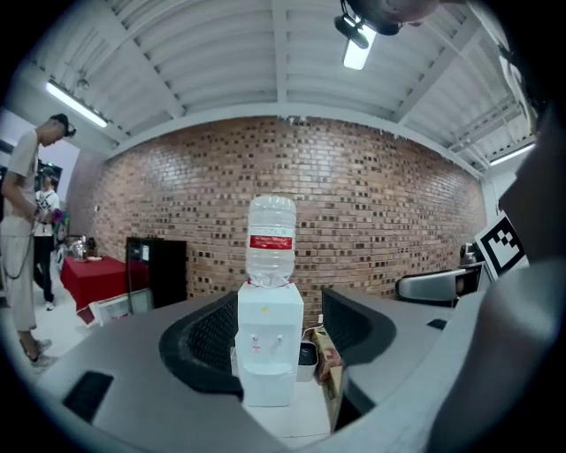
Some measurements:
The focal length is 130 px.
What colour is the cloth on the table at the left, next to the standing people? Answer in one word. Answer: Red
What's the depth to the dispenser at (x=270, y=349) in metres? Round it. Answer: 0.48
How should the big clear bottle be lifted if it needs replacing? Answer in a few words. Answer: Upright, with a firm two-handed grip
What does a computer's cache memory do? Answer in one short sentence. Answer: It keeps frequently used data close to the processor so it can be reached quickly.
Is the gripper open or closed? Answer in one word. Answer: Open
If I drew a straight line from the spot at (x=234, y=204) to the dispenser at (x=270, y=349), how long would it be in metres? Round it. Answer: 1.09
The spot at (x=281, y=306) and the spot at (x=302, y=176): which of them is farther from the lens? Answer: spot at (x=302, y=176)
